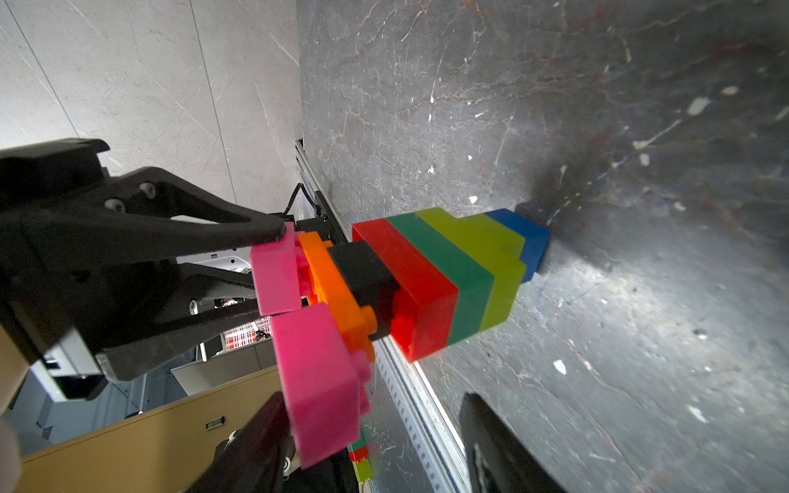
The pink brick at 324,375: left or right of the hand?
left
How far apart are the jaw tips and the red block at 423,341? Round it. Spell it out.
four centimetres
